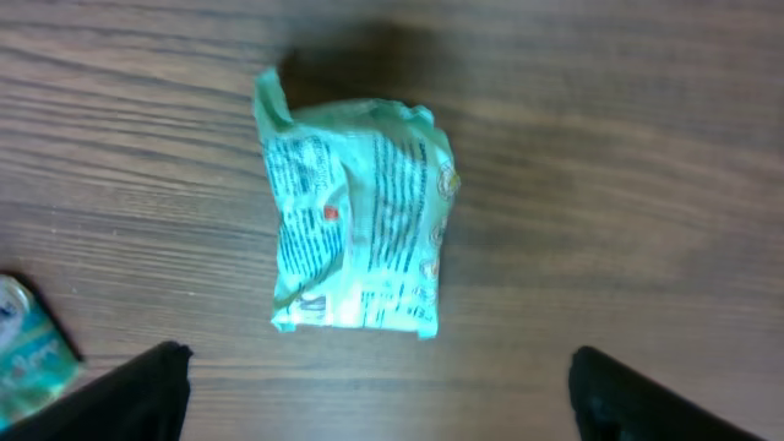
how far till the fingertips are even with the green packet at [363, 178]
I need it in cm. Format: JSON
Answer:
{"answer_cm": 4.9}
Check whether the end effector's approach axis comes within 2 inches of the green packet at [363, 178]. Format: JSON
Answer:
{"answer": true}
